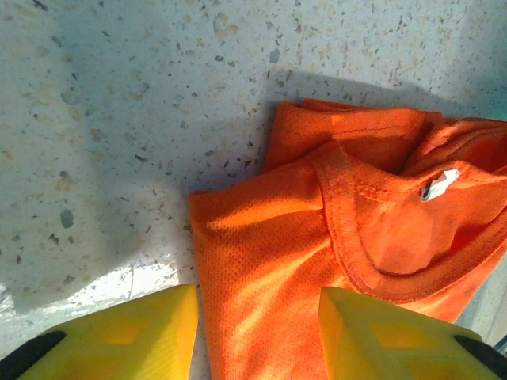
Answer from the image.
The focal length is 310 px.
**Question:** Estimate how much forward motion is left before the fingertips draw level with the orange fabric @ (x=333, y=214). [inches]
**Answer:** 1 inch ahead.

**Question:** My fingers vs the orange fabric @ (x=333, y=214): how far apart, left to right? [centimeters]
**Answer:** Around 3 centimeters to the right.

